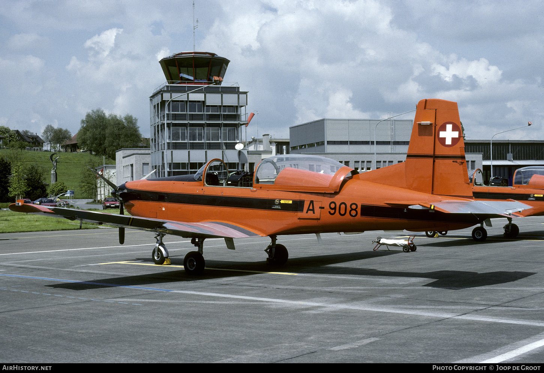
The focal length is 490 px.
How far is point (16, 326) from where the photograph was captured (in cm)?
748

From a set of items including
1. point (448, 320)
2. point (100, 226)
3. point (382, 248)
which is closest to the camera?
point (448, 320)

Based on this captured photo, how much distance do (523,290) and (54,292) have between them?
32.2ft

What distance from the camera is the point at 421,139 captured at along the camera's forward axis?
11.5 m

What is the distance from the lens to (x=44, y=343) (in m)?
6.42

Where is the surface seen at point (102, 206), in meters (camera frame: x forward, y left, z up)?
(72.25, 24.98, -2.94)

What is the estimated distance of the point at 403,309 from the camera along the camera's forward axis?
27.3 feet

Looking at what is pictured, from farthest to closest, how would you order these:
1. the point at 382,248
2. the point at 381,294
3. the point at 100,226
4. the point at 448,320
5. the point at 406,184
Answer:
the point at 100,226
the point at 382,248
the point at 406,184
the point at 381,294
the point at 448,320

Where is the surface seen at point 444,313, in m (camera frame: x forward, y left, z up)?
(7.90, -2.78, -2.05)

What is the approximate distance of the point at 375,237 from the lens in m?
24.1

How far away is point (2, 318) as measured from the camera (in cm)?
805

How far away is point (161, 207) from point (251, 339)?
8420 mm

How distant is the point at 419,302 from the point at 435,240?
46.3ft

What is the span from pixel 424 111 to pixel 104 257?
12.0 meters

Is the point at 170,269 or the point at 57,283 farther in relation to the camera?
the point at 170,269

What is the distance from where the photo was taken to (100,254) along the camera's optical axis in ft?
60.7

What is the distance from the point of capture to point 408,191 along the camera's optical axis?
446 inches

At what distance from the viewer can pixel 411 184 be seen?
11469 mm

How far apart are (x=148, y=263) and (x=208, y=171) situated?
12.5ft

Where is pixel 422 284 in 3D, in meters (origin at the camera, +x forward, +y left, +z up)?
(10.75, -3.31, -2.15)

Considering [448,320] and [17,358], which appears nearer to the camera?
[17,358]

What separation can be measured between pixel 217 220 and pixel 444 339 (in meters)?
8.00

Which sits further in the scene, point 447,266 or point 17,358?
point 447,266
